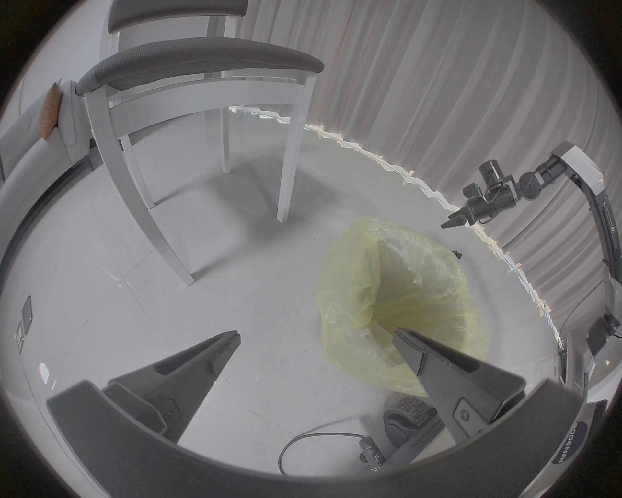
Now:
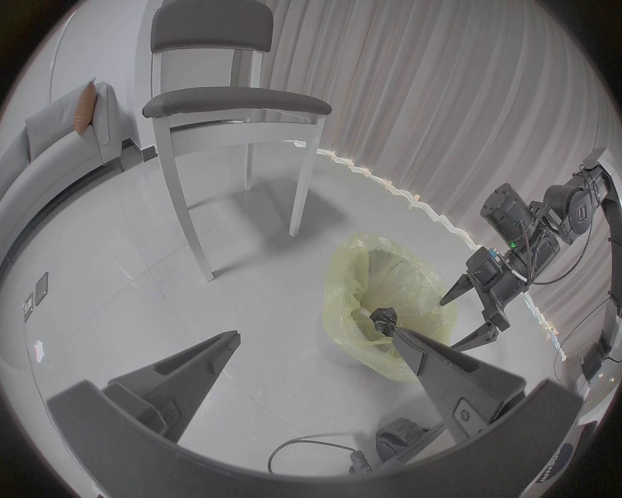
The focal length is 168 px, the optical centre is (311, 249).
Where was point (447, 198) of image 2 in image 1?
[443, 173]
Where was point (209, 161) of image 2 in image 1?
[183, 145]
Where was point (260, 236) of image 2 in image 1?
[244, 225]
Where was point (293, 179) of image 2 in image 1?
[278, 157]
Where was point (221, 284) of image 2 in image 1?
[204, 287]
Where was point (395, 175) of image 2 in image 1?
[387, 149]
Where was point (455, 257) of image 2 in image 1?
[452, 235]
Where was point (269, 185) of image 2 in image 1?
[251, 166]
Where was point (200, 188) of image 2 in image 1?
[173, 176]
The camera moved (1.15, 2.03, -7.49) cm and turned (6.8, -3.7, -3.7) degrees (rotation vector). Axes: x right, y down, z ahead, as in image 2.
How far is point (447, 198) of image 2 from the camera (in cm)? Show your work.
Same point in image 1: (443, 173)
Lens distortion: too large to triangulate
Estimated depth ≈ 101.2 cm
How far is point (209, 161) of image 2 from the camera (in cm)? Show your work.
Same point in image 1: (183, 145)
Lens distortion: too large to triangulate
Estimated depth ≈ 91.6 cm
